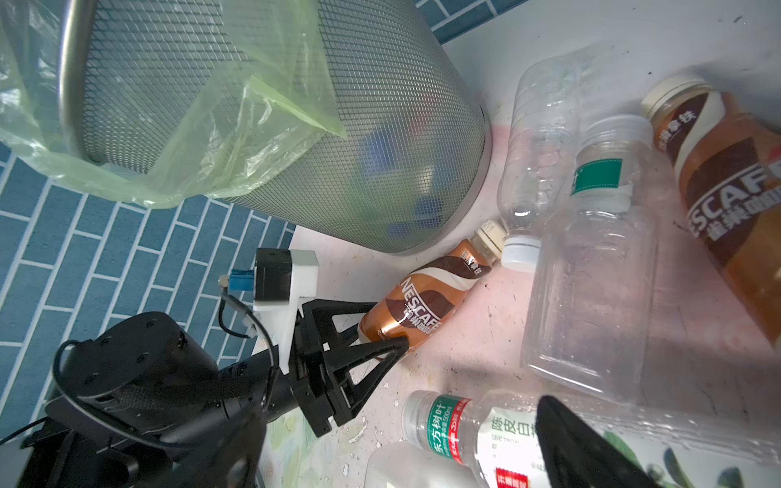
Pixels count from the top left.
Input: how far sideways is the pale green liner seen at (x=262, y=127) from the tool tip
a. right: 7.5cm
b. left: 7.5cm
Output: b.
Input: From the tips of the fingers, how far forward along the approach axis is the pale green liner seen at (x=262, y=127)?
a. 2.6cm
b. 1.3cm
c. 11.1cm
d. 5.4cm
Output: c.
Input: In the gripper's own frame, what's the up/down move from the current aim to the pale green liner seen at (x=262, y=127)?
a. up: 7.8cm
b. down: 7.8cm
Output: a.
